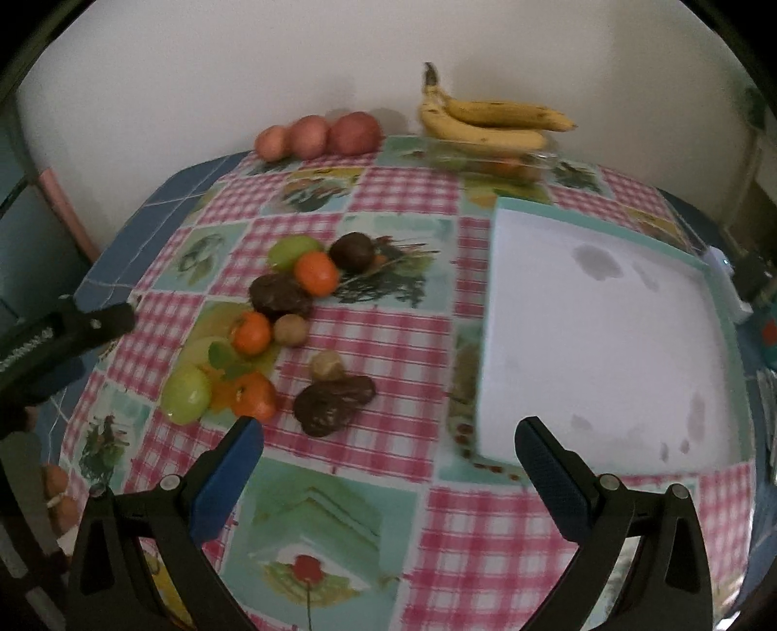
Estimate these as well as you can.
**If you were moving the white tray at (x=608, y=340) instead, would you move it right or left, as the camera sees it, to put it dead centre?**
left

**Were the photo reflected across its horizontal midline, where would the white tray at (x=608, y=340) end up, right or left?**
right

